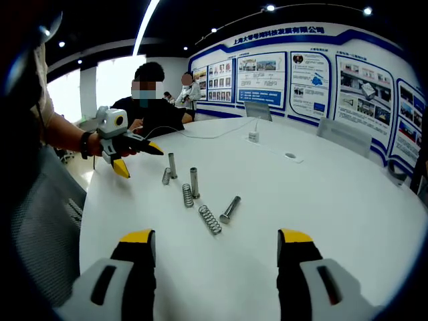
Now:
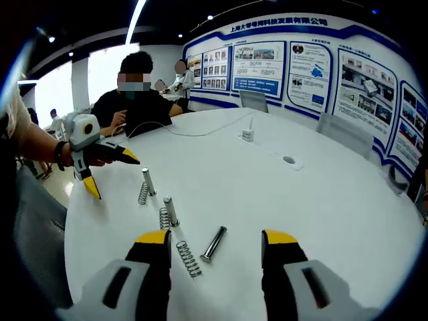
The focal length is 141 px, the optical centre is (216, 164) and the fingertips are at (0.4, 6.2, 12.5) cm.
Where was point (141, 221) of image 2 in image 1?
[165, 197]
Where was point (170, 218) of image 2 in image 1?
[192, 192]
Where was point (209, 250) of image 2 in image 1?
[229, 210]
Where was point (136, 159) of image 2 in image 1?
[161, 150]
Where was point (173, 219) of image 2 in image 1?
[195, 192]
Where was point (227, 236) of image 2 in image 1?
[241, 205]
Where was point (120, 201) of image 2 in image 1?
[144, 183]
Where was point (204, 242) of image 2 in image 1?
[222, 208]
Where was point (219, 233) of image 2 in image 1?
[235, 199]
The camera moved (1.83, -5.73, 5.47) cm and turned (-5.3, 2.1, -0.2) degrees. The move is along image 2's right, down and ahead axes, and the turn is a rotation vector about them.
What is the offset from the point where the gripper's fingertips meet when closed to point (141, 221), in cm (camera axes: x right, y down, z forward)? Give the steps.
In image 1: (165, 197)
Lens distortion: too large to triangulate
Estimated depth ≈ 19.7 cm
Right of the camera ≈ -12.5 cm
Down from the camera ≈ 9.3 cm
Offset = (right, down, depth) - fingertips = (-12.5, 9.3, 19.7) - (0.4, 6.2, 12.5) = (-12.9, 3.1, 7.2) cm
Is that point where the fingertips would close? no
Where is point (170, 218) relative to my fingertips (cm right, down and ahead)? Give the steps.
In image 1: (192, 192)
Lens distortion: too large to triangulate
Estimated depth ≈ 18.9 cm
Right of the camera ≈ -6.8 cm
Down from the camera ≈ 7.8 cm
Offset = (right, down, depth) - fingertips = (-6.8, 7.8, 18.9) - (0.4, 6.2, 12.5) = (-7.2, 1.6, 6.4) cm
Is that point where the fingertips would close? no
